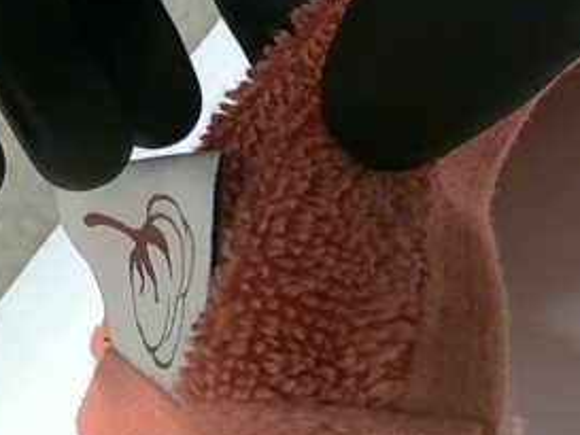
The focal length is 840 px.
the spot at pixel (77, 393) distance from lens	41.2 centimeters
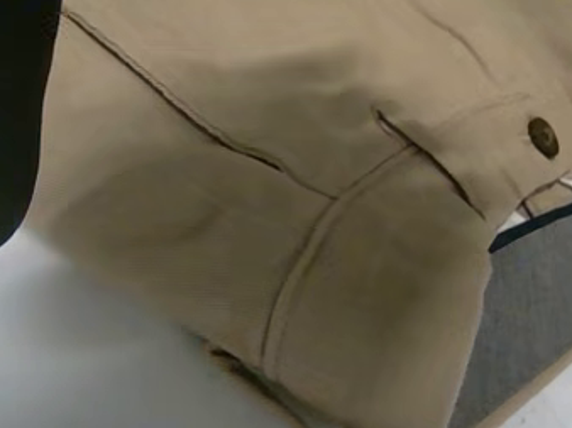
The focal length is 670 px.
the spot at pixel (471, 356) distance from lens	19.9 centimeters
